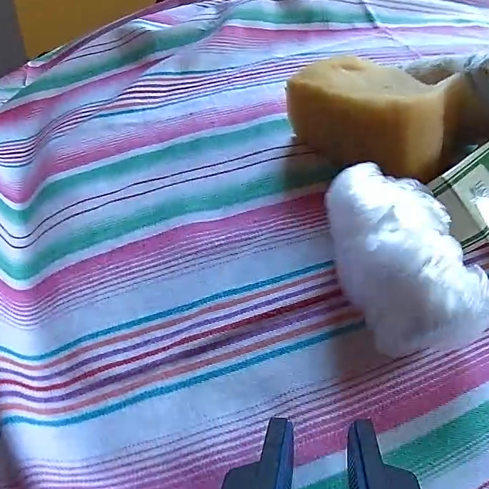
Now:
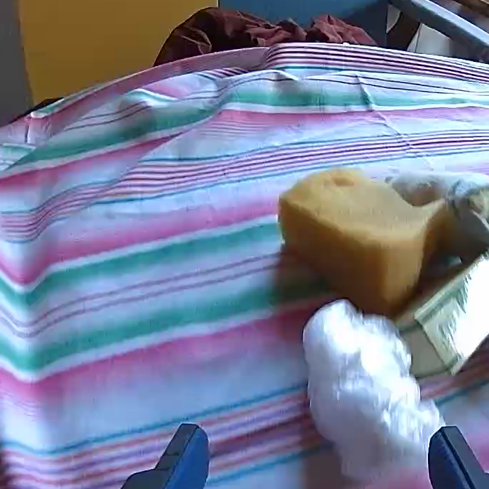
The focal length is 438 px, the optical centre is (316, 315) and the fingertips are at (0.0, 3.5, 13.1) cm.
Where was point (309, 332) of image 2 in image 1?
[332, 192]
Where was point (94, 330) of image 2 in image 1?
[91, 229]
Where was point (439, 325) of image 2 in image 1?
[470, 188]
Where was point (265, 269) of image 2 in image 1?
[276, 159]
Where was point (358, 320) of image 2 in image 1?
[387, 179]
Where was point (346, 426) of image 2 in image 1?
[382, 287]
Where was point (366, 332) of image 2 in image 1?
[398, 189]
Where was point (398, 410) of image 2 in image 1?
[442, 268]
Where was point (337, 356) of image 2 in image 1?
[368, 208]
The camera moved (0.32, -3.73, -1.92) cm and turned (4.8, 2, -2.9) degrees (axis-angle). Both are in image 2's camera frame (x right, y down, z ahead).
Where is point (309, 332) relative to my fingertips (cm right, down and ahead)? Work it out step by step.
Match in image 1: (332, 192)
Lens distortion: small
With the camera's turn undone = (332, 192) rotated by (-4.8, -2, 2.9) degrees = (322, 231)
Disparity in y = 231 - 332 = -101 px
Pixels from centre = 231 - 315 = -84 px
Depth = (focal length * move down - pixels from centre * move ahead) / disparity = (438 * (-3.73) - (-84) * (-1.92)) / (-101) = (-1633.74 - 161.28) / (-101) = -1795.02 / (-101) = 17.8 cm
Right of the camera = (x - centre x) * depth / focal length = (309 - 316) * 17.8 / 438 = -0.3 cm
Down from the camera = (y - centre y) * depth / focal length = (332 - 315) * 17.8 / 438 = 0.7 cm
Offset = (right, down, depth) - fingertips = (-0.3, 0.7, 17.8) - (0.0, 3.5, 13.1) = (-0.3, -2.8, 4.7) cm
Between the fingers? no
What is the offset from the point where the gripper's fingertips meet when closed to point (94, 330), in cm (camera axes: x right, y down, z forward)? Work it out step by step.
Match in image 1: (91, 229)
Lens distortion: too large to triangulate
Estimated depth ~ 19.8 cm
Right of the camera ~ -11.1 cm
Down from the camera ~ 0.7 cm
Offset = (right, down, depth) - fingertips = (-11.1, 0.7, 19.8) - (0.0, 3.5, 13.1) = (-11.1, -2.8, 6.7) cm
Between the fingers? no
